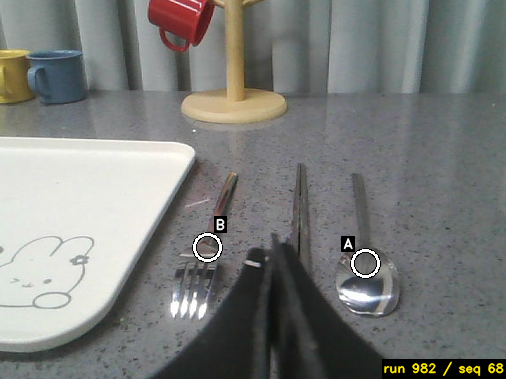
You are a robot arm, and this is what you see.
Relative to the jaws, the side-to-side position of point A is 5.9cm to the right.
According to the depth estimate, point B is 27.2cm from the camera.
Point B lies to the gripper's left.
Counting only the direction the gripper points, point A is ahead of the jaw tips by 13.3cm.
